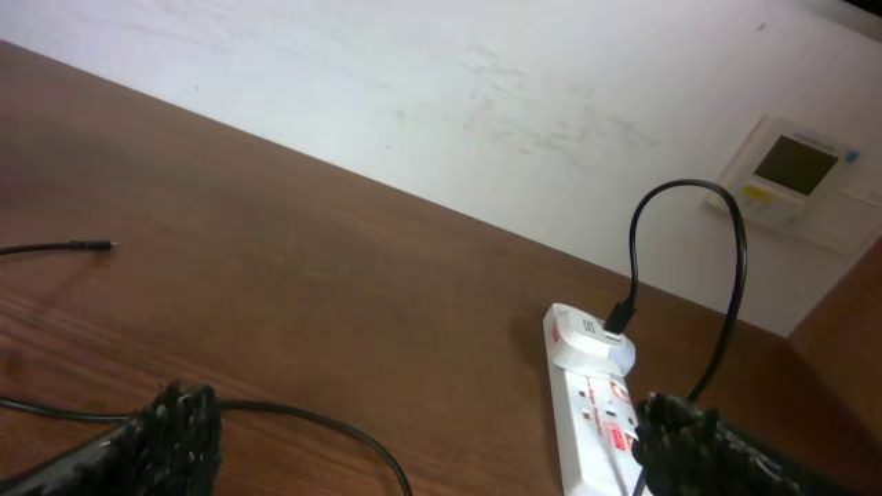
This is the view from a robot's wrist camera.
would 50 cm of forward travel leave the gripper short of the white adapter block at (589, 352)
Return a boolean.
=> False
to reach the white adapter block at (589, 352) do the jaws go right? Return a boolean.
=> True
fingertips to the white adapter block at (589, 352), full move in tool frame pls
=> 12.1 cm right, then 15.5 cm down, then 22.1 cm forward
